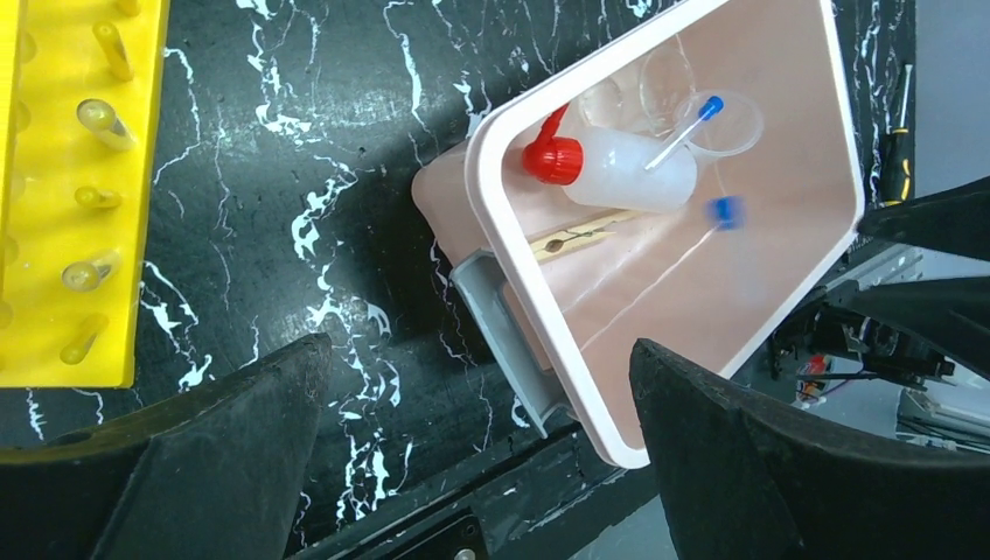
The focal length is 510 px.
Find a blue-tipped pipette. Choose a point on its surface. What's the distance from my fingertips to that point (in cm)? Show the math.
Where the fingertips would meet: at (477, 345), depth ≈ 14.9 cm
Blue-tipped pipette: at (689, 127), depth ≈ 38.1 cm
Ahead = object depth - fingertip depth = 38.1 - 14.9 = 23.2 cm
Right of the fingertips ≈ 15.7 cm
Down from the fingertips ≈ -13.7 cm
Distance = √(ahead² + right² + down²) = √(23.2² + 15.7² + (-13.7)²) = 31.2 cm
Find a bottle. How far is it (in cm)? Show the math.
Pixel: (595, 162)
Opposite edges: (596, 205), (621, 132)
Size in the image = √((621 - 596)² + (205 - 132)²) = 77 px
True size ≈ 5.5 cm
Depth = focal length · true size / size in the image = 510 · 5.5 / 77 = 36.4 cm
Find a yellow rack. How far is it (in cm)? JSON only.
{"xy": [81, 46], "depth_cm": 24.1}
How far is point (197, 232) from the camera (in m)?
0.29
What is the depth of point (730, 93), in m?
0.39
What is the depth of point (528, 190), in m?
0.39
